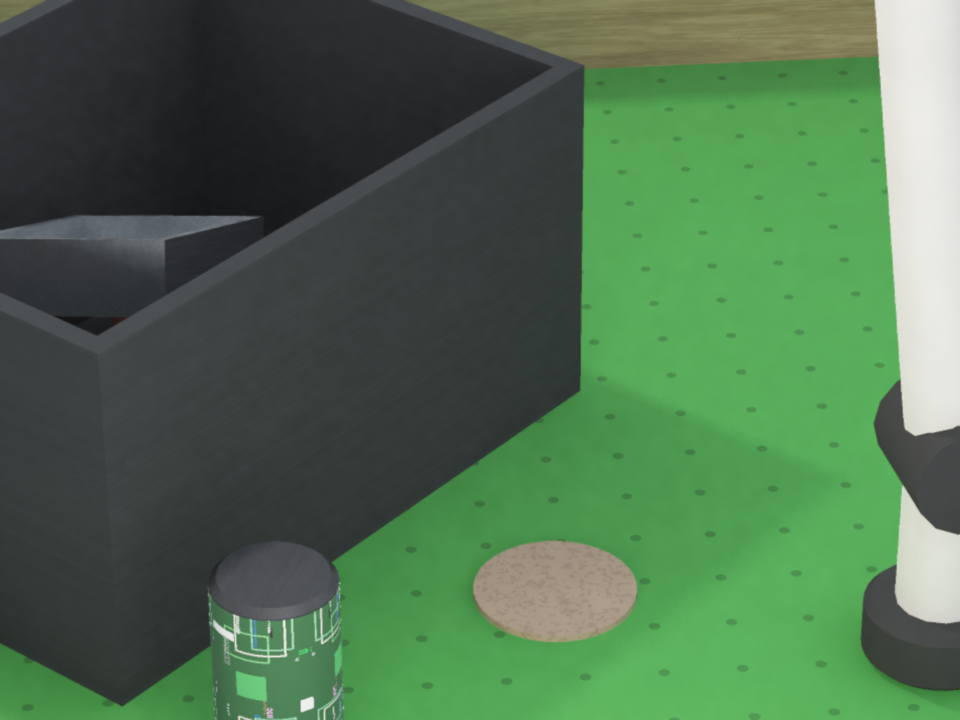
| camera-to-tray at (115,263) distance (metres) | 2.04 |
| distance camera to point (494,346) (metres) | 2.13 |
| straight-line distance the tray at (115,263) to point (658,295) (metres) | 0.42 |
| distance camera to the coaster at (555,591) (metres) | 2.04 |
